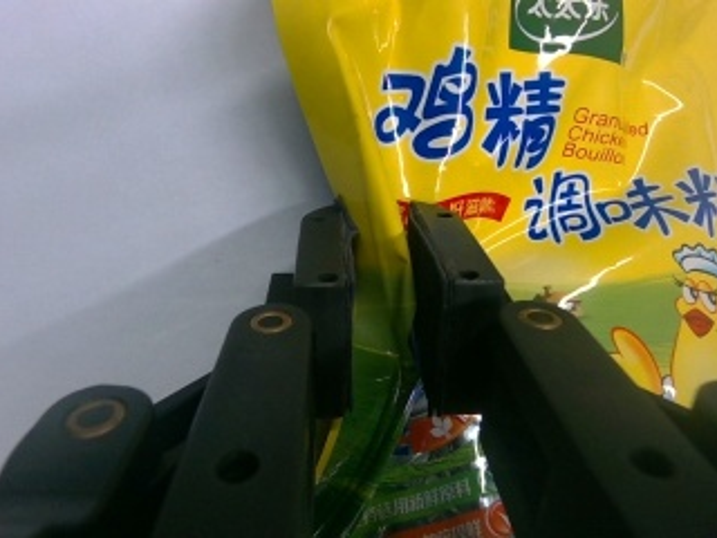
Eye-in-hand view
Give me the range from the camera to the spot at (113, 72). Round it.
The camera is 10 centimetres from the spot at (113, 72).
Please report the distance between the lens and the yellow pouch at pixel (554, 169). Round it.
11 centimetres or so.
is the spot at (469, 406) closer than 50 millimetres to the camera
no
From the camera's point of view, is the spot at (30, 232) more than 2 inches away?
yes
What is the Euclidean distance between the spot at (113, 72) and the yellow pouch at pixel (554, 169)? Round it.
Close to 10 centimetres.
